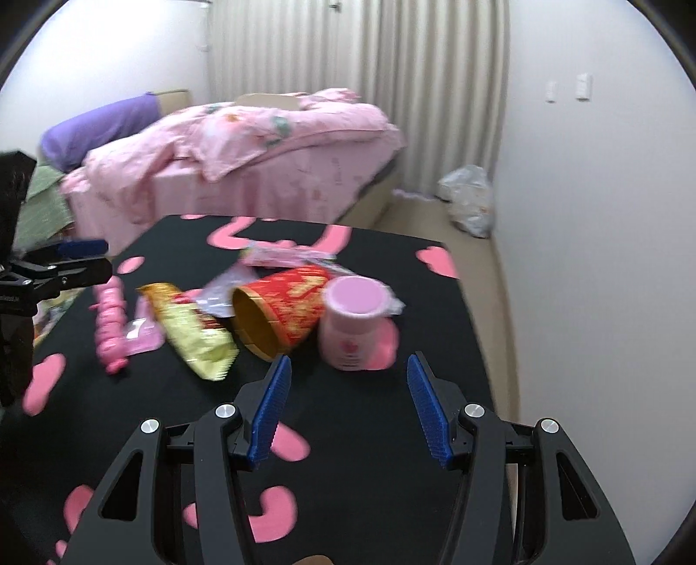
- true distance the pink cup at column 355, row 322 to the yellow-green snack bag at column 192, row 335: 13.8 centimetres
- larger camera distance the yellow-green snack bag at column 192, row 335 or the surface at column 329, row 485: the yellow-green snack bag at column 192, row 335
- the red paper cup at column 283, row 311 depth (from camera): 19.9 centimetres
- the white plastic bag at column 470, row 200 z distance from camera: 149.3 centimetres
- the pink cup at column 355, row 322 z-depth: 19.2 centimetres
- distance between the surface at column 486, row 111 and the red paper cup at column 283, row 311: 219.8 centimetres
- distance between the white plastic bag at column 470, row 200 and the surface at column 139, row 256: 167.8 centimetres
